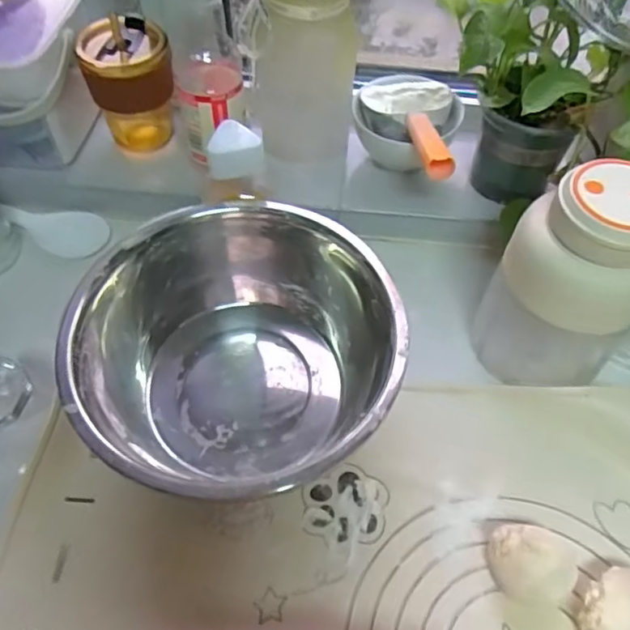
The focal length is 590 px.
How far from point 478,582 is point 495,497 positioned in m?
0.068

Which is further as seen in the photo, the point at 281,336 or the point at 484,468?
the point at 281,336

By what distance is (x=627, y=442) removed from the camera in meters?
0.481

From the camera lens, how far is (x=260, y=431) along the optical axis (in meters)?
0.503

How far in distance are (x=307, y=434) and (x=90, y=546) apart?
0.188 meters

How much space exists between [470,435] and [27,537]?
357mm

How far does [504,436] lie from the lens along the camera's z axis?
0.489 meters

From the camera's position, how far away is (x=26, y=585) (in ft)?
1.407

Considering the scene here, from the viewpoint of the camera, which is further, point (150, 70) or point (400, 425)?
point (150, 70)

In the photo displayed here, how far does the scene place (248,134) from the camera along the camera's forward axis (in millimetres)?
498

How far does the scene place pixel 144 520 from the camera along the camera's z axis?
456mm

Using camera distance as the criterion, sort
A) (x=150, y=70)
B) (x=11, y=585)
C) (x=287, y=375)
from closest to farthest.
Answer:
(x=11, y=585) < (x=287, y=375) < (x=150, y=70)

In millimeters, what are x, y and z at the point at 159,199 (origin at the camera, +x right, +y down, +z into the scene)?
(-195, -145, 738)

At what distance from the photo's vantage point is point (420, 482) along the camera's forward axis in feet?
1.569

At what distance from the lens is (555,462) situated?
0.483 m

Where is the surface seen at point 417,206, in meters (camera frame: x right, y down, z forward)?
(0.107, -0.114, 0.615)

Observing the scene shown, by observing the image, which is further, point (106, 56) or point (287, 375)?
point (106, 56)

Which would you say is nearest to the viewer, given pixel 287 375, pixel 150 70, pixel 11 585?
pixel 11 585

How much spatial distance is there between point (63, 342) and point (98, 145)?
30.9cm

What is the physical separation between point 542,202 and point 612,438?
204mm

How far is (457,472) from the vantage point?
1.574 feet

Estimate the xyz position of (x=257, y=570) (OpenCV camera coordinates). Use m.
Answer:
(-0.043, 0.190, 0.438)

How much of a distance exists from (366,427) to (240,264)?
0.477 ft
